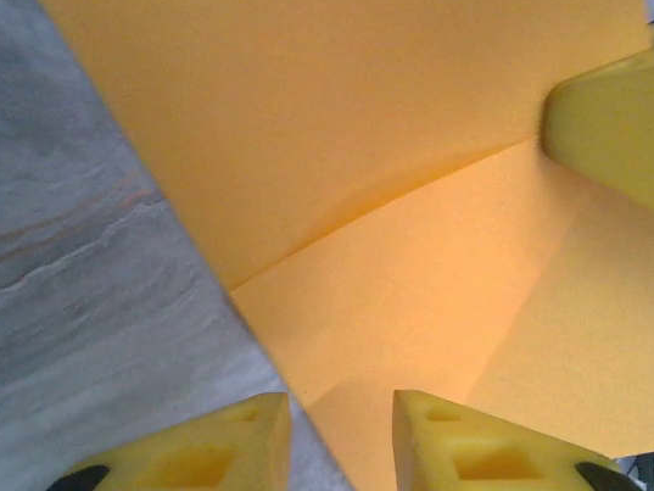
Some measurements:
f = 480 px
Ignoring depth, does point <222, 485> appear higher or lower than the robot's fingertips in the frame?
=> lower
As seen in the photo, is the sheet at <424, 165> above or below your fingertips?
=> above
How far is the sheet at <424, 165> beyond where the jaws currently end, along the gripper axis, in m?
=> 0.029 m
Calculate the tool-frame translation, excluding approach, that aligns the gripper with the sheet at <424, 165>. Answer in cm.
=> 1.8 cm right, 4.2 cm up
